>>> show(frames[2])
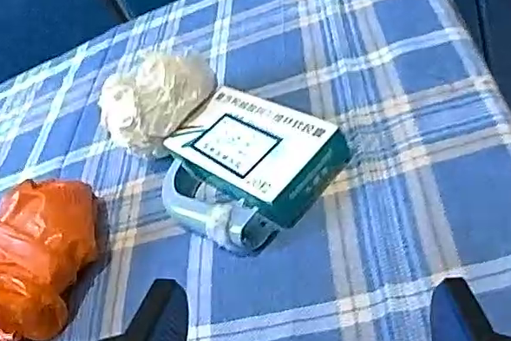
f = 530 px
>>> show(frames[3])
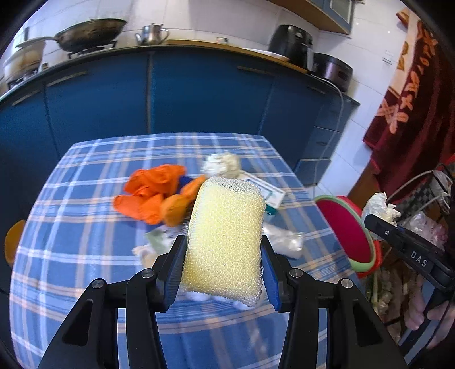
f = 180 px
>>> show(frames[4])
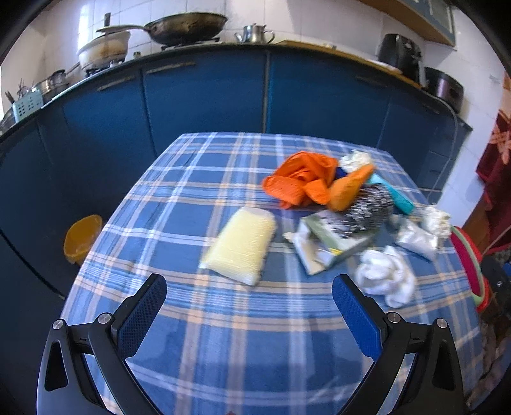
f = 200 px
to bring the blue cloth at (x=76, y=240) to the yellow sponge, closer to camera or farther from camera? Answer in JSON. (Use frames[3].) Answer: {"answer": "closer"}
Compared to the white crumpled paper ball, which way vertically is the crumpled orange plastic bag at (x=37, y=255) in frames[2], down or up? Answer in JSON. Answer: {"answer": "down"}
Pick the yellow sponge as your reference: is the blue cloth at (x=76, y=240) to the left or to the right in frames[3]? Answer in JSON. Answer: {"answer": "left"}
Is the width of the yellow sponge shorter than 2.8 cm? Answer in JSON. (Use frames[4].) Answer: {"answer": false}
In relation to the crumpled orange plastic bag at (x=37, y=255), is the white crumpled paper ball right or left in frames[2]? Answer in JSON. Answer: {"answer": "right"}
